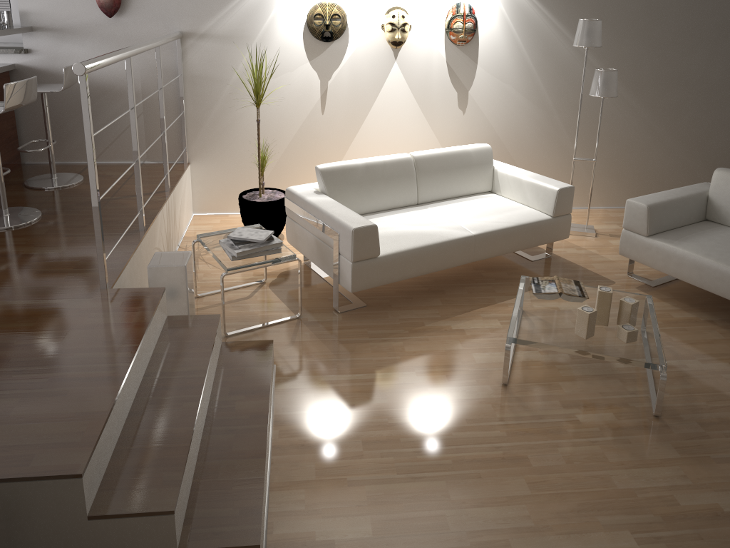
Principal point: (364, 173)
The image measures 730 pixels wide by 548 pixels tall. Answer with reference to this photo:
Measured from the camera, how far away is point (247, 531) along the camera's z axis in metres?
1.98

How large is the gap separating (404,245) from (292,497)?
1.65 metres

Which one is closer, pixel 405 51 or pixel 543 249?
pixel 543 249

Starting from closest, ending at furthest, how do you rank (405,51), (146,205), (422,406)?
1. (422,406)
2. (146,205)
3. (405,51)

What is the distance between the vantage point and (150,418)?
2.27 metres

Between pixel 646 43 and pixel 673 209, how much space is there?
6.09 feet

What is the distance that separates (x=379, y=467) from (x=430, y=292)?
1.57 m

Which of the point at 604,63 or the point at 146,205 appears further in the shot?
the point at 604,63

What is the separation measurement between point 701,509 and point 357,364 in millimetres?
1563

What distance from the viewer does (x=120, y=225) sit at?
3.72 metres

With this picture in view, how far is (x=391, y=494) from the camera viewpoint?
234cm

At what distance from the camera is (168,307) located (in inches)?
125

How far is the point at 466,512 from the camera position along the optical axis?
226 cm

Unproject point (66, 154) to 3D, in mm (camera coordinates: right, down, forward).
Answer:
(-2387, -156, 4996)

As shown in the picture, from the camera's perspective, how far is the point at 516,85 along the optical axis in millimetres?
5231

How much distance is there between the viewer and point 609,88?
462 cm

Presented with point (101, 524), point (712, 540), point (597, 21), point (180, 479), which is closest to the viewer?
point (101, 524)

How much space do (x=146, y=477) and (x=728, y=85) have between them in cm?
545

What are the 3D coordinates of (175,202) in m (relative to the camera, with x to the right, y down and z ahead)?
(-1.36, 0.20, 4.48)

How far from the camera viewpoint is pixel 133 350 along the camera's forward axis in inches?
95.3

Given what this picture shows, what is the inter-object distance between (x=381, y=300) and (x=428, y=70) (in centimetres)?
212

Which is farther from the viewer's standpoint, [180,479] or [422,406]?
[422,406]

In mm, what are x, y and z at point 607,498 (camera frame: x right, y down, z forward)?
(911, 1216, 2343)
